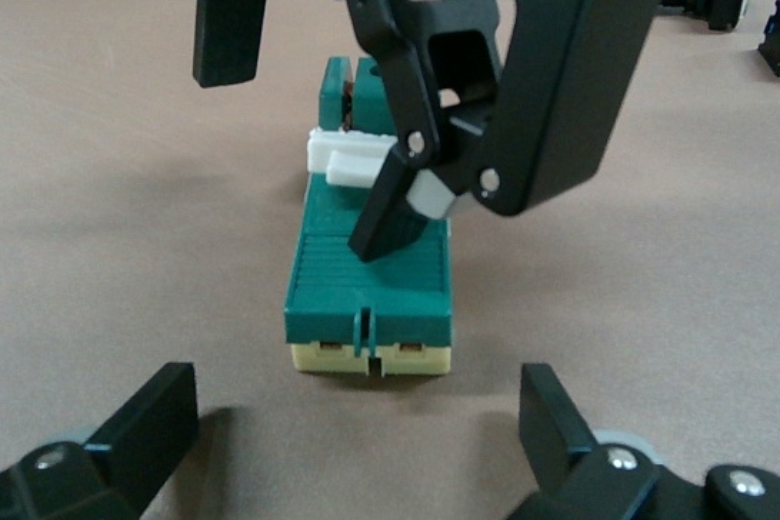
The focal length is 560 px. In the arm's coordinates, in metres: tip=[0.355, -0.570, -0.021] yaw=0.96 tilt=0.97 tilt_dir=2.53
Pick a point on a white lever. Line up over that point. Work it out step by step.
White lever: at (346, 155)
Where the gripper would land: (356, 395)
Error right in the picture ≈ -0.001 m
Error up in the picture ≈ 0.038 m
Picture right, in the arm's axes = (cos(yaw), sin(yaw)) = (cos(0.96), sin(0.96)) = (0.574, 0.819)
Picture up, in the arm's axes = (-sin(yaw), cos(yaw)) = (-0.819, 0.574)
Move = error right · picture right + error up · picture up = -0.001 · (0.574, 0.819) + 0.038 · (-0.819, 0.574) = (-0.032, 0.021) m
New position = tip + move = (0.355, -0.570) + (-0.032, 0.021) = (0.323, -0.549) m
Distance to move = √((-0.032)² + 0.021²) = 0.038 m
Lined up before moving (within 0.02 m)? 0.038 ≥ 0.02, so no
